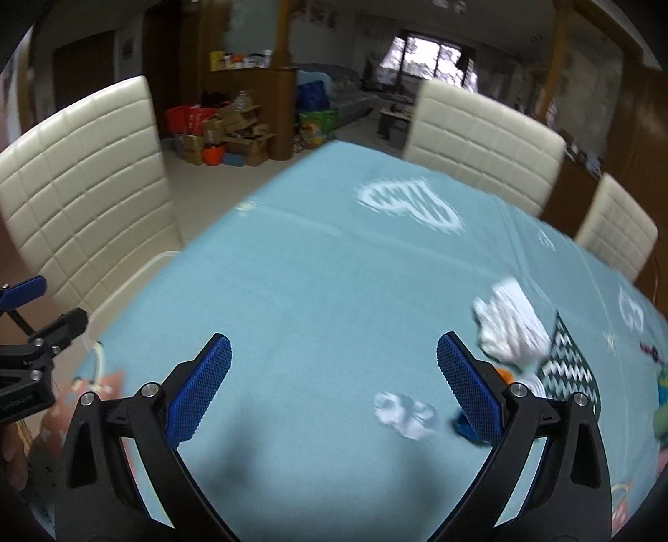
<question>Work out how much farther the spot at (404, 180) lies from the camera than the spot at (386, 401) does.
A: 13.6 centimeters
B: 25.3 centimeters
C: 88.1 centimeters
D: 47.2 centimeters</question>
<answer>B</answer>
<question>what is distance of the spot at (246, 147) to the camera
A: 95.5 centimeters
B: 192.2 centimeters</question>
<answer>B</answer>
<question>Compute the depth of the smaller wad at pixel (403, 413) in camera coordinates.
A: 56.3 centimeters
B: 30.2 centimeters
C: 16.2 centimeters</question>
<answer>C</answer>
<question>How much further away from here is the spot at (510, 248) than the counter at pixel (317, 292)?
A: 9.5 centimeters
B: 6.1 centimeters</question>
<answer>A</answer>
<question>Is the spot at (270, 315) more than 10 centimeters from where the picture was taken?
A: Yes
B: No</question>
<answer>A</answer>
